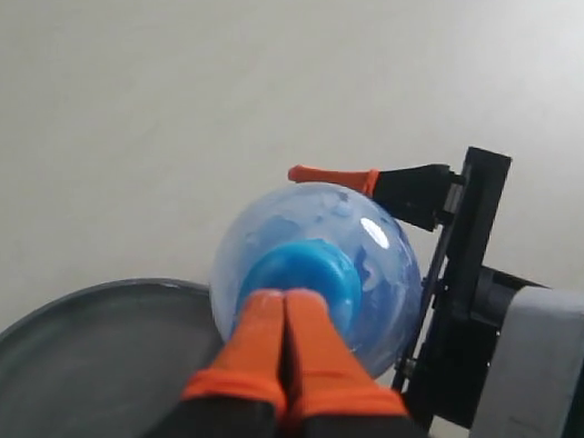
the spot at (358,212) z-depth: 20.1 centimetres
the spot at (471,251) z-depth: 22.4 centimetres
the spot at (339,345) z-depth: 9.6 centimetres
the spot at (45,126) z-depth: 39.2 centimetres
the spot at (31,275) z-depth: 36.2 centimetres
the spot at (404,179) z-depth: 23.4 centimetres
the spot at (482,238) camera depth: 22.5 centimetres
